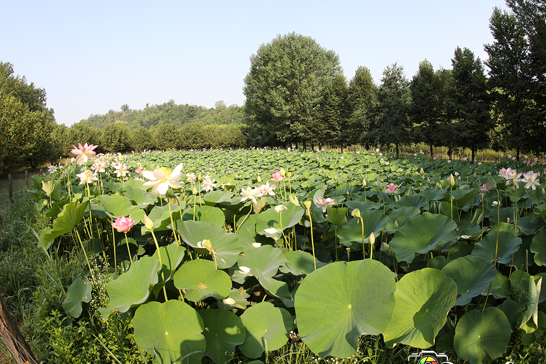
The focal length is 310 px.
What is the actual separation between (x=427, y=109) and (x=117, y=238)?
18.9 metres

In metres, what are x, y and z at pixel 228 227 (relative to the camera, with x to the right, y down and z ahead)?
(-0.41, 0.42, 2.87)

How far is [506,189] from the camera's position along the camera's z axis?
10.8 ft

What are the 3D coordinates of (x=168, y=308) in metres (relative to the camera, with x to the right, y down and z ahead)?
(-0.52, 0.63, 1.56)

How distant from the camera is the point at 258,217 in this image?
7.73 feet

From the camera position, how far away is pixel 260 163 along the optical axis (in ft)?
38.9

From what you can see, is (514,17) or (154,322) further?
(514,17)

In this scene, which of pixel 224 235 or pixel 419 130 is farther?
pixel 419 130

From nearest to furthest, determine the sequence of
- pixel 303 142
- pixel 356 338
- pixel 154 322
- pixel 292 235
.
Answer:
pixel 356 338, pixel 154 322, pixel 292 235, pixel 303 142

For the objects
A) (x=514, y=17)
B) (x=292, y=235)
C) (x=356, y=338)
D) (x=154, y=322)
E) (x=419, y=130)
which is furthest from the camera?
(x=419, y=130)

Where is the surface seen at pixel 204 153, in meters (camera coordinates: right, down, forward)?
(-4.27, -1.78, 19.31)

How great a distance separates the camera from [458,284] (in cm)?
157

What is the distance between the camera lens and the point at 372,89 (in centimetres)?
2325

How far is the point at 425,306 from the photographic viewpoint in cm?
141

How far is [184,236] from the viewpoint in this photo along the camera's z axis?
6.30ft

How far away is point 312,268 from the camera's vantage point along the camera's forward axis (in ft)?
5.98

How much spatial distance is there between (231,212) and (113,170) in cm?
447

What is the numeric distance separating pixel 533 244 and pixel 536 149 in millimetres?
12234

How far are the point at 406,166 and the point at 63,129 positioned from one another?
34.2m

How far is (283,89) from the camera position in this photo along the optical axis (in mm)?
27153

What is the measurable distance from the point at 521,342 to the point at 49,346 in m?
3.00

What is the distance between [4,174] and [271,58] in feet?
74.3
